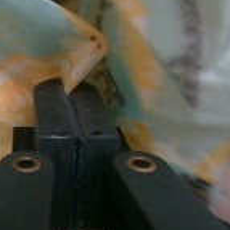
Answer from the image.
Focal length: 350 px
Measured from the camera, the point at (60, 201) is 80 mm away.
From the look of it, the point at (213, 176) is 99 mm from the camera.
The point at (127, 13) has a depth from the camera of 98 mm.
The distance between the lens and the point at (50, 121) is 82 mm.
The camera is separated from the point at (187, 65) by 85 mm.
The point at (102, 79) appears at a camera distance of 105 mm.
Measured in 3D, the distance from the point at (187, 65) to the point at (102, 79) is 28 mm.
The real-world distance between the point at (50, 121) and the point at (142, 12) is approximately 40 mm.
